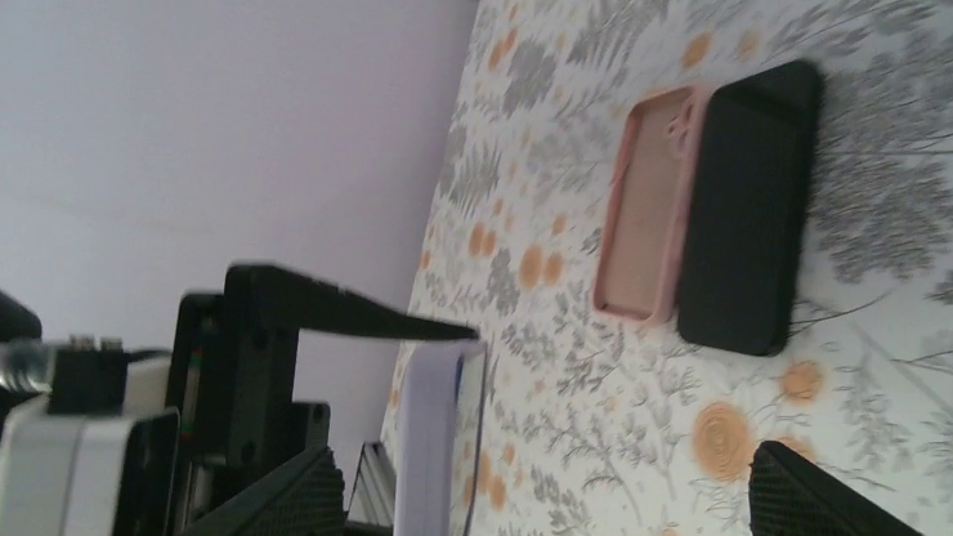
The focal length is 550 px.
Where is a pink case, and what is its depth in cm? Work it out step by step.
Pixel: (660, 141)
Edge pixels: (629, 320), (669, 91)
Apparent size = sqrt((669 - 629)**2 + (320 - 91)**2) = 232 px
Actual size ~ 15.3 cm
Depth = focal length * actual size / apparent size = 550 * 15.3 / 232 = 36.3 cm
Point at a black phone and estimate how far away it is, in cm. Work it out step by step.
Pixel: (755, 161)
Edge pixels: (727, 349), (768, 70)
Apparent size = sqrt((768 - 727)**2 + (349 - 70)**2) = 282 px
Actual size ~ 14.6 cm
Depth = focal length * actual size / apparent size = 550 * 14.6 / 282 = 28.5 cm
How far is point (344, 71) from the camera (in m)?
0.774
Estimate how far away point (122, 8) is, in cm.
65.5
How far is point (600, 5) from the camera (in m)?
0.474
